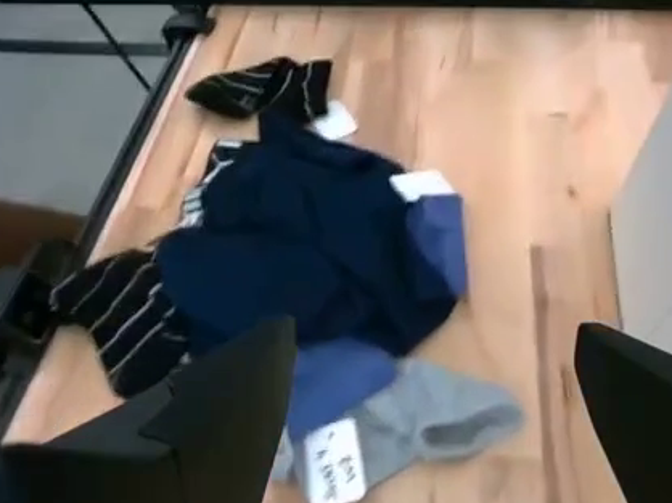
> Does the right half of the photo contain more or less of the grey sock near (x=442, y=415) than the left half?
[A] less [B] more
B
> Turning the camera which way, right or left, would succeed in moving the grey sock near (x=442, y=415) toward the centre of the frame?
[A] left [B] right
B
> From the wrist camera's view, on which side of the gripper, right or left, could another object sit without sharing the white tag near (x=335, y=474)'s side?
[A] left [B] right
B
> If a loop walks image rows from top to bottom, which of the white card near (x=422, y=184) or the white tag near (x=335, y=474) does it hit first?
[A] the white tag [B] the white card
B
